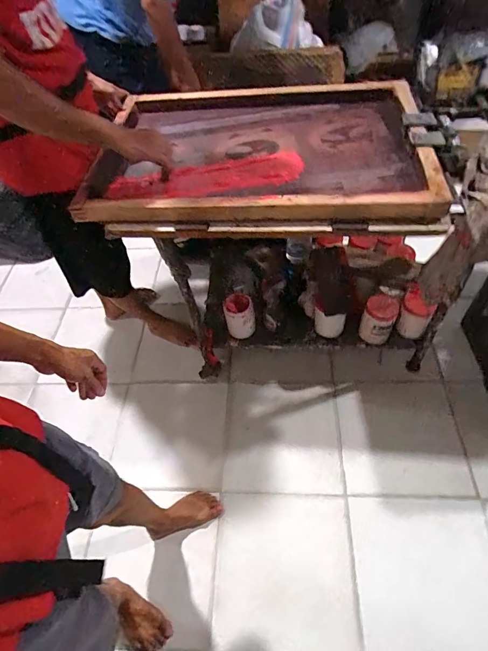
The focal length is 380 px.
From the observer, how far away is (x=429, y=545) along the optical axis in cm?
111.0

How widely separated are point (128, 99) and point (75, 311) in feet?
3.341

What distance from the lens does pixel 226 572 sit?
3.600 ft

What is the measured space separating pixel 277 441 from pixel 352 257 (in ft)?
2.337

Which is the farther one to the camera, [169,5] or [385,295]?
[169,5]

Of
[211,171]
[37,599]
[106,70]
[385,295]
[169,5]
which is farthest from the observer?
[106,70]

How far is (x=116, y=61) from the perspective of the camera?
1756 millimetres

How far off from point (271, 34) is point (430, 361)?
6.545 feet

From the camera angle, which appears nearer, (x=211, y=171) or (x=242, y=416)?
(x=211, y=171)

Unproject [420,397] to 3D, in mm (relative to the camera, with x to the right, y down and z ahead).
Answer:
(644, 264, 1382)

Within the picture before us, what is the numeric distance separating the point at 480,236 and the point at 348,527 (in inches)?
35.54

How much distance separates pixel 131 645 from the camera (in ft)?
3.303

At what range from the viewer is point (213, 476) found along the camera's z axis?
127.9 cm

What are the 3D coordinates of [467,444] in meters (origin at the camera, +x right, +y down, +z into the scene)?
(0.755, 0.403, 1.279)

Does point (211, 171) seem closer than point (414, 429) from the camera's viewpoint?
Yes

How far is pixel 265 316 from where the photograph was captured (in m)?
1.439

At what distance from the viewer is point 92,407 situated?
1.437 m

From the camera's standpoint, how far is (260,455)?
1308 mm

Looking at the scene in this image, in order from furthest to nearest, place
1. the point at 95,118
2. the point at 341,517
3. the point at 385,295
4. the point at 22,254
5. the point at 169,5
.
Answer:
the point at 22,254 → the point at 169,5 → the point at 385,295 → the point at 341,517 → the point at 95,118

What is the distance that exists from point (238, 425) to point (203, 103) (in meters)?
1.106

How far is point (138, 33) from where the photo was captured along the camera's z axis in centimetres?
170.7

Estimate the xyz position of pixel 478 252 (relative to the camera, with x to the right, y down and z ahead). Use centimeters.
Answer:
(60.7, -18.9, 97.9)

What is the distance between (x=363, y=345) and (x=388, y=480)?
462 mm
